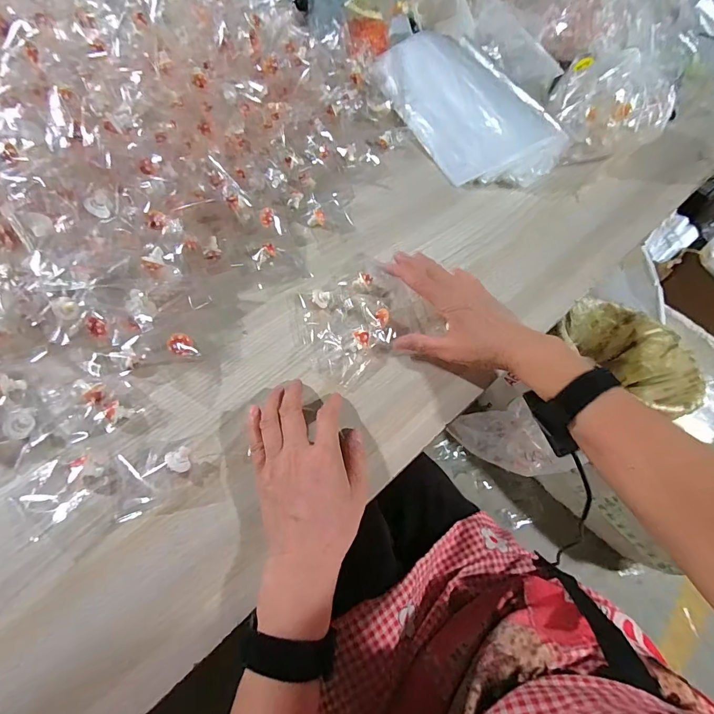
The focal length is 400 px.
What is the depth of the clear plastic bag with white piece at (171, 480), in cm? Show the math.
Edges: (120, 488), (221, 456)
Physical span ≈ 8.9 cm
Span in the image = √((221 − 120)² + (488 − 456)²) = 106 px
Distance = focal length × physical span ÷ span in the image = 400 × 8.9 ÷ 106 = 33.6 cm
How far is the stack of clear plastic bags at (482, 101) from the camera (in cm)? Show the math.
Edges: (402, 40), (531, 183)
Physical span ≈ 30.7 cm
Span in the image = √((531 − 402)² + (183 − 40)²) = 193 px
Distance = focal length × physical span ÷ span in the image = 400 × 30.7 ÷ 193 = 63.6 cm
